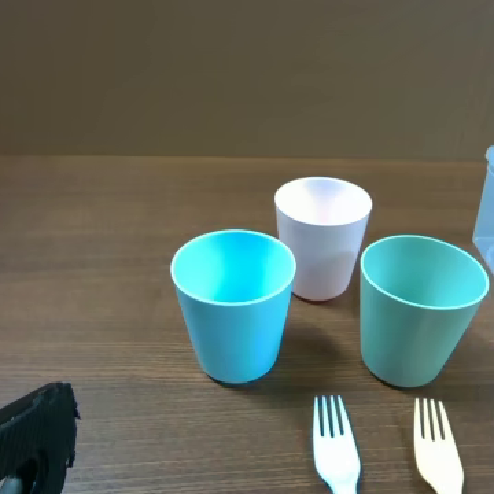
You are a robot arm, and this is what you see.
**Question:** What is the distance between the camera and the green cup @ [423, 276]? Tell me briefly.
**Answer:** Looks like 31.8 cm.

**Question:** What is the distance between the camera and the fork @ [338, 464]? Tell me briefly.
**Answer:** Looks like 25.1 cm.

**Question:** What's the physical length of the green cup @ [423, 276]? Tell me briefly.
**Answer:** That's around 9.9 cm.

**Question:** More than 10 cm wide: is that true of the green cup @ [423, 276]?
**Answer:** No.

